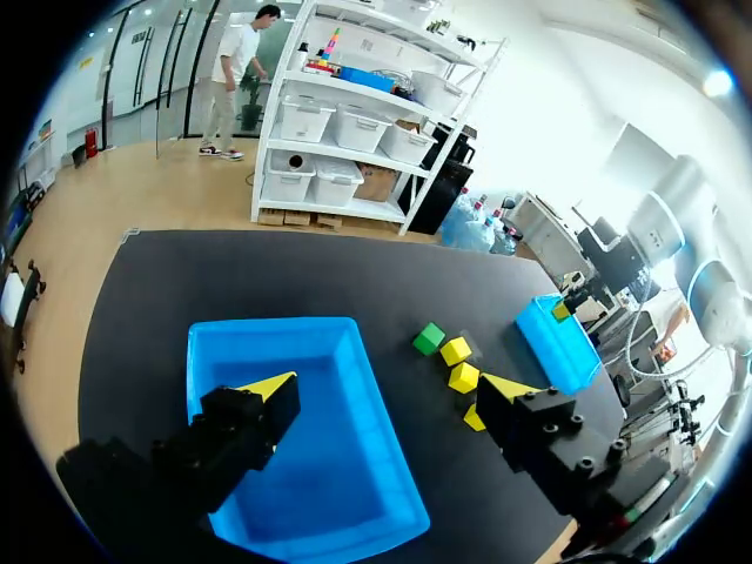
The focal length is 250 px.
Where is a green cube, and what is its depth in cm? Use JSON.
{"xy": [429, 340], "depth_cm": 33.4}
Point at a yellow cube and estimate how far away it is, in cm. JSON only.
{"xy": [463, 381], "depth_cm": 30.8}
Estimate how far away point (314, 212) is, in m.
1.598
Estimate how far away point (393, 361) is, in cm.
32.1
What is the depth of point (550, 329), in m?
0.415
